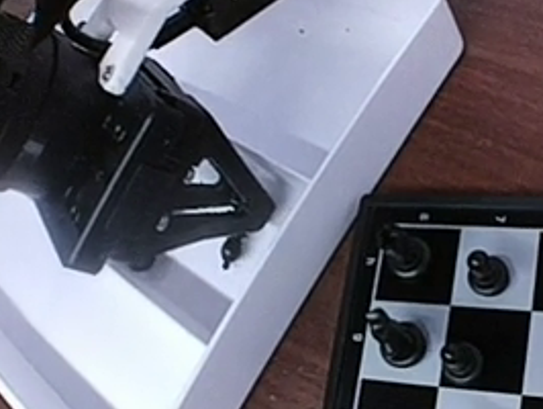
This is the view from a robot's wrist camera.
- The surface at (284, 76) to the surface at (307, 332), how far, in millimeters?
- About 137 mm
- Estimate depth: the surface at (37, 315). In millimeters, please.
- About 387 mm
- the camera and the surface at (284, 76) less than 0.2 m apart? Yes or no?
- No
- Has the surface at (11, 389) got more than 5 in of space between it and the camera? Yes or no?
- Yes
